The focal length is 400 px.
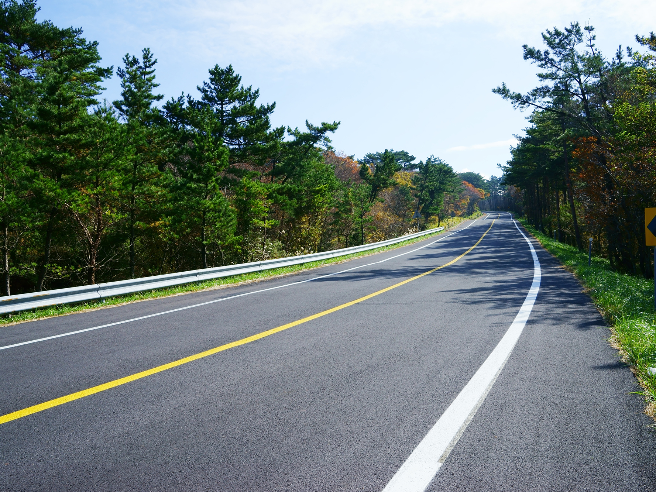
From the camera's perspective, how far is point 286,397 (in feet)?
11.6

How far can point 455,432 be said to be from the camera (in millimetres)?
2856

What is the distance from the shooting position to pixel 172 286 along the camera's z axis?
11.6 m

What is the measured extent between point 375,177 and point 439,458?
45.7m

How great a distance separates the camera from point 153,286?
1052 cm

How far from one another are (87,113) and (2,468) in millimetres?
20063

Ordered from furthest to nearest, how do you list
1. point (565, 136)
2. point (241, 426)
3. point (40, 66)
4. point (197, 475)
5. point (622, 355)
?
1. point (565, 136)
2. point (40, 66)
3. point (622, 355)
4. point (241, 426)
5. point (197, 475)

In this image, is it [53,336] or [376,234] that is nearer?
[53,336]

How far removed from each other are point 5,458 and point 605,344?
19.5 feet

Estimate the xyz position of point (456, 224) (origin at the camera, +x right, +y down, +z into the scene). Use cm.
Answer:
(2120, -359, 6612)

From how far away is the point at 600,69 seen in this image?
19454 mm

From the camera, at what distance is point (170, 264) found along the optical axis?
2731cm

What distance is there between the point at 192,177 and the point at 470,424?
21.3m

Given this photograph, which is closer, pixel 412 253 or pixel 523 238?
pixel 412 253

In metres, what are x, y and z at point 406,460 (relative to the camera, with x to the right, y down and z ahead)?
(0.49, 1.34, 2.52)

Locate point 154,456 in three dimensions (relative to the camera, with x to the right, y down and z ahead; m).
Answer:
(-1.15, 1.39, 2.69)

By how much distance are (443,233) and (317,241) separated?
15.3 m

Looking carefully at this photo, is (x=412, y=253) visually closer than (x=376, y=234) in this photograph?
Yes

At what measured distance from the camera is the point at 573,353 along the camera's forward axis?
457 centimetres

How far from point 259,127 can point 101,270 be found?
43.3 ft

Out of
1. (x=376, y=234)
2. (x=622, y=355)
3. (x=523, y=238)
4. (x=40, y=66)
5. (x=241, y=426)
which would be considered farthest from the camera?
(x=376, y=234)

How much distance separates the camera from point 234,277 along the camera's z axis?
13.3 m

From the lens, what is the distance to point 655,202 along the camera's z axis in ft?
57.1
